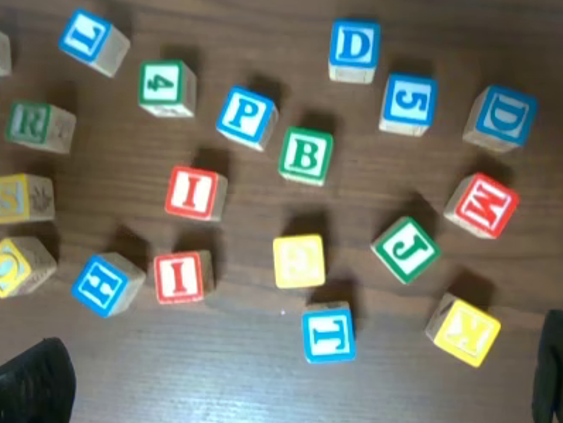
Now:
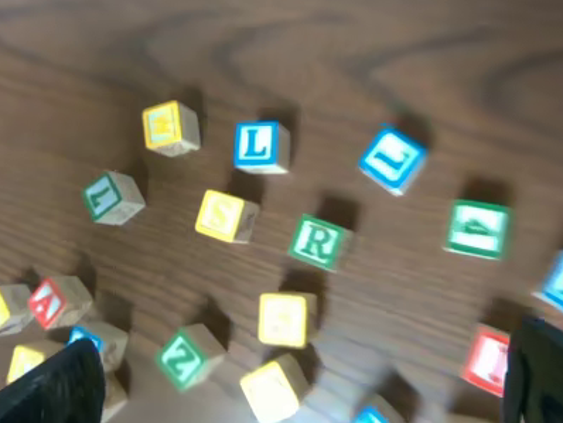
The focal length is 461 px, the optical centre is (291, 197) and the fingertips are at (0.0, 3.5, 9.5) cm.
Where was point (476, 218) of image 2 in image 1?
[158, 74]
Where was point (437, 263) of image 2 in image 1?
[150, 128]
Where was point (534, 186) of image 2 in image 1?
[219, 49]
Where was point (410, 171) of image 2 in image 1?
[102, 46]
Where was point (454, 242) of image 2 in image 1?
[146, 99]
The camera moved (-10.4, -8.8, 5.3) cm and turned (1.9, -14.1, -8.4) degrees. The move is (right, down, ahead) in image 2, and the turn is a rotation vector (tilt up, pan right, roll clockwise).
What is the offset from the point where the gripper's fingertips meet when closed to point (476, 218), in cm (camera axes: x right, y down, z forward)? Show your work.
Match in image 1: (158, 74)
Lens distortion: small
With the camera's turn undone = (158, 74) rotated by (-1.9, 14.1, 8.4) degrees = (292, 85)
Disparity in x = 292 - 476 = -184 px
Pixels from centre = 292 - 291 = 1 px
Depth = (focal length * move right - pixels from centre * move ahead) / disparity = (461 * (-10.4) - 1 * 5.3) / (-184) = (-4794.4 - 5.3) / (-184) = -4799.7 / (-184) = 26.1 cm
Right of the camera = (x - centre x) * depth / focal length = (476 - 291) * 26.1 / 461 = 10.5 cm
Down from the camera = (y - centre y) * depth / focal length = (218 - 197) * 26.1 / 461 = 1.2 cm
Offset = (right, down, depth) - fingertips = (10.5, 1.2, 26.1) - (0.0, 3.5, 9.5) = (10.5, -2.3, 16.6) cm
Would closing now pinch that exact spot? no
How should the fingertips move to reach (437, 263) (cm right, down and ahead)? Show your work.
Match in image 1: (150, 128)
Lens distortion: small
With the camera's turn undone = (150, 128) rotated by (-1.9, 14.1, 8.4) degrees = (277, 135)
Disparity in x = 277 - 437 = -160 px
Pixels from centre = 277 - 291 = -14 px
Depth = (focal length * move right - pixels from centre * move ahead) / disparity = (461 * (-10.4) - (-14) * 5.3) / (-160) = (-4794.4 - (-74.2)) / (-160) = -4720.2 / (-160) = 29.5 cm
Right of the camera = (x - centre x) * depth / focal length = (437 - 291) * 29.5 / 461 = 9.3 cm
Down from the camera = (y - centre y) * depth / focal length = (263 - 197) * 29.5 / 461 = 4.2 cm
Offset = (right, down, depth) - fingertips = (9.3, 4.2, 29.5) - (0.0, 3.5, 9.5) = (9.3, 0.7, 20.0) cm
Would closing now pinch that exact spot? no
